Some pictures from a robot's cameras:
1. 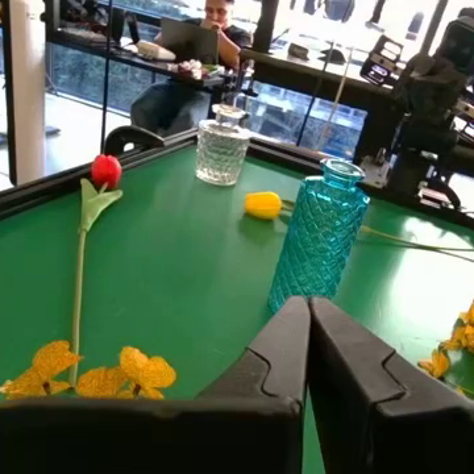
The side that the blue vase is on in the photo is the right.
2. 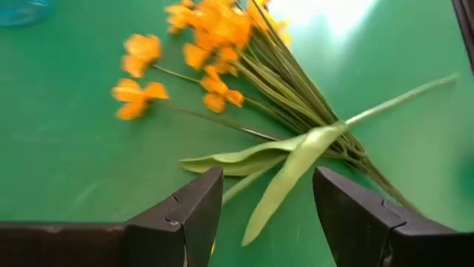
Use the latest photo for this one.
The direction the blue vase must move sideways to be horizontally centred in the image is right.
